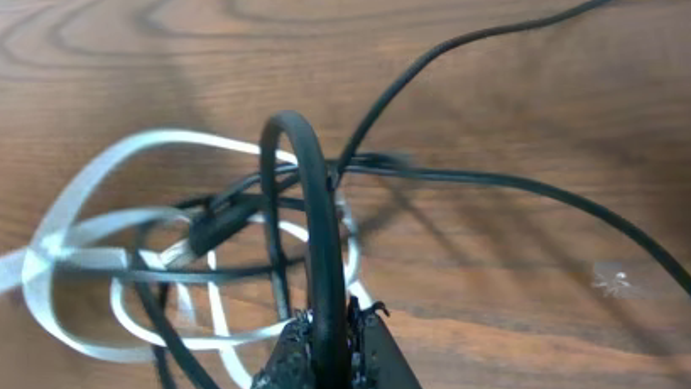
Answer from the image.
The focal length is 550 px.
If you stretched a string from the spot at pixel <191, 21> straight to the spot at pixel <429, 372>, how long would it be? 31.8 centimetres.
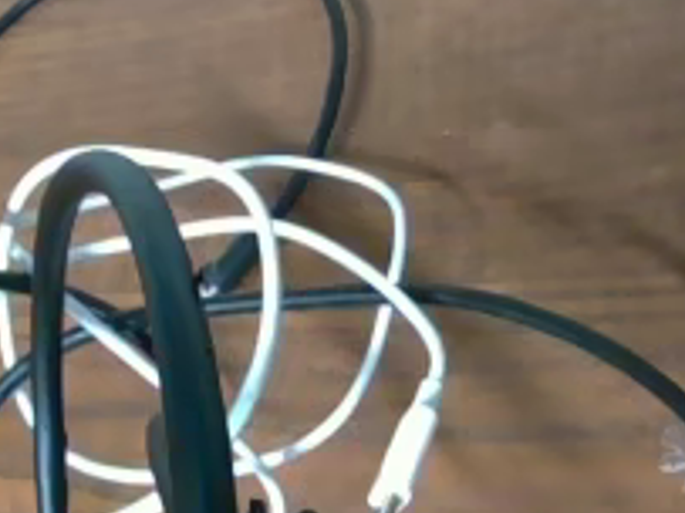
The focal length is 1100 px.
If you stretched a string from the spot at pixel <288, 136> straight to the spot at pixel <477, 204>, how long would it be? 6.1 centimetres.
